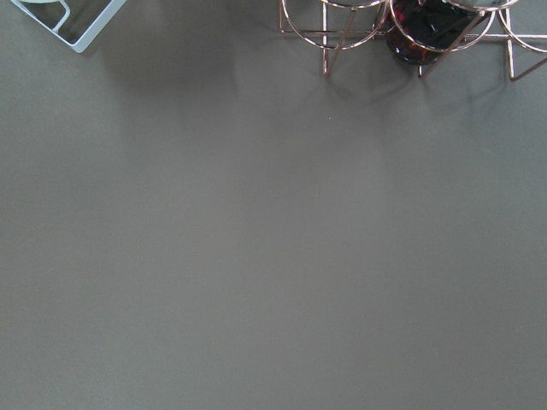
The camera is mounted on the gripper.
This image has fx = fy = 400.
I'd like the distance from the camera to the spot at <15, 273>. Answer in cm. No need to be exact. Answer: Looks like 35 cm.
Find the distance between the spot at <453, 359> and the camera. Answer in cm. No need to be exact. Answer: Approximately 35 cm.
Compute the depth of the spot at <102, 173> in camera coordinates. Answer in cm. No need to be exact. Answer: 36 cm from the camera.
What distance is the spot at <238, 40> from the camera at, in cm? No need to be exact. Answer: It's roughly 37 cm from the lens.
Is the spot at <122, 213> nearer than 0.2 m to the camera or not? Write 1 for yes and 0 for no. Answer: 0
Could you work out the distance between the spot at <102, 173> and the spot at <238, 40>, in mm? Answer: I'd say 176 mm.
